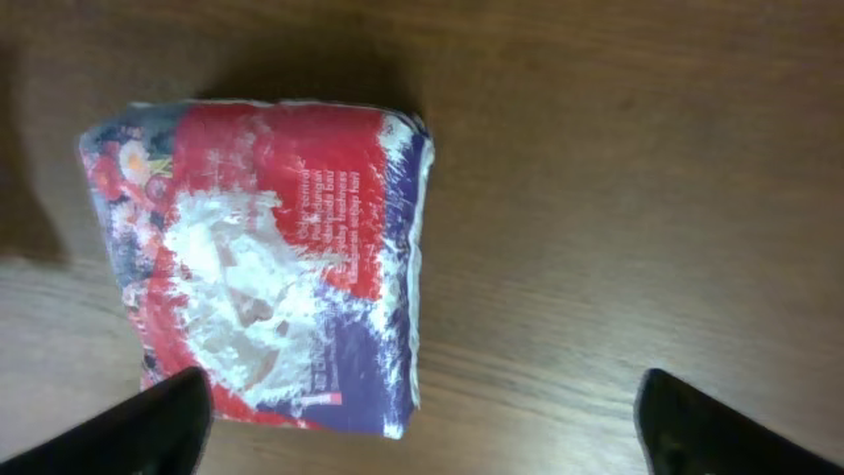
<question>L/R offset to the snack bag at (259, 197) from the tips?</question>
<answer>Looks like 5.4 cm to the left.</answer>
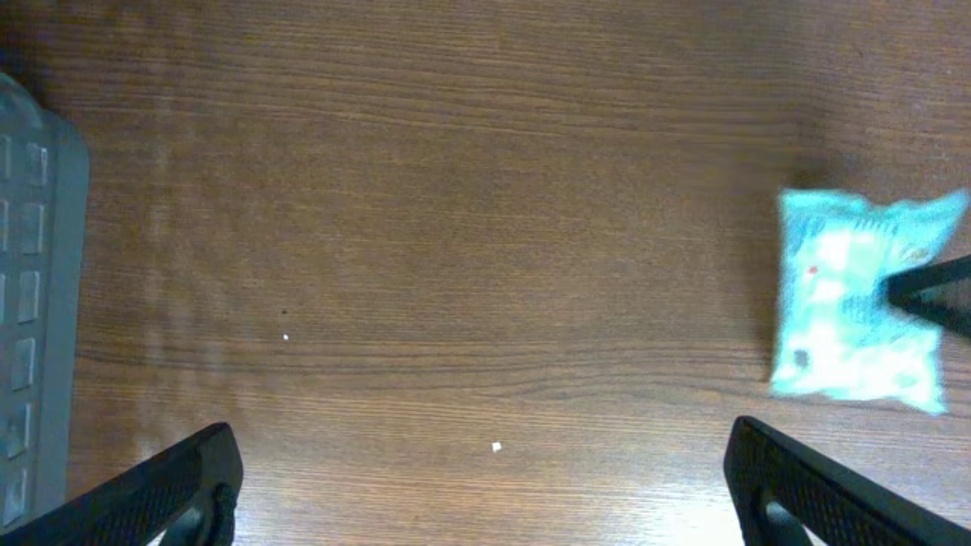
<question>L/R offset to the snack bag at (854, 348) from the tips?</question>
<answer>Looks like 23.2 cm to the right.</answer>
